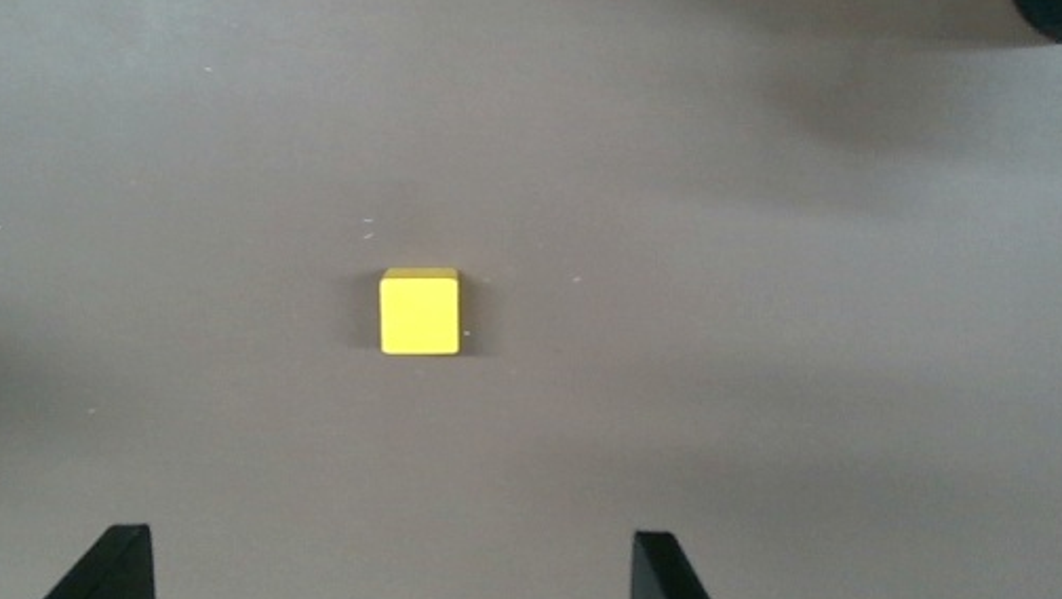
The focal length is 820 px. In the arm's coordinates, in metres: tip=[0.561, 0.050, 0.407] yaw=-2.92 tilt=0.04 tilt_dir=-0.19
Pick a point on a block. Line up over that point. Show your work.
Block: pixel (422, 313)
Spot straight below the gripper: (452, 289)
Gap right in the image ≈ -0.020 m
Gap up in the image ≈ -0.014 m
Image right, in the arm's axes = (cos(yaw), sin(yaw)) = (cos(-2.92), sin(-2.92)) = (-0.976, -0.220)
Image up, in the arm's axes = (-sin(yaw), cos(yaw)) = (0.220, -0.976)
Move = gap right × image right + gap up × image up = -0.020 × (-0.976, -0.220) + (-0.014) × (0.220, -0.976) = (0.016, 0.018) m
New position = tip + move = (0.561, 0.050) + (0.016, 0.018) = (0.577, 0.068) m
Length of the move = √(0.016² + 0.018²) = 0.024 m
Lined up to begin with (within 0.02 m)? 0.024 ≥ 0.02, so no
